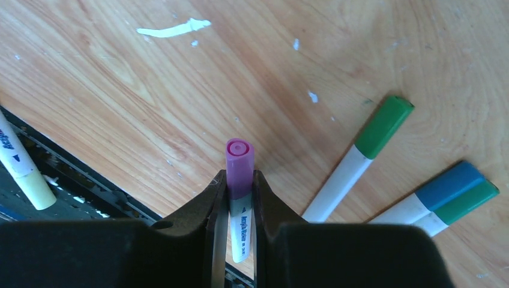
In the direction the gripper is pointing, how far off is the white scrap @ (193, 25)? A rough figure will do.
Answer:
3 centimeters
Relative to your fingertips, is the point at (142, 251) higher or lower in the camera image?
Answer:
Lower
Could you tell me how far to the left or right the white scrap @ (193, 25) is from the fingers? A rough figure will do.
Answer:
Left: 2 centimeters
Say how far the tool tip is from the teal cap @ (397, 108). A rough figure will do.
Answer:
9 centimeters
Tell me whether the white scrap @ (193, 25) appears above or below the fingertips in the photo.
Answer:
Above
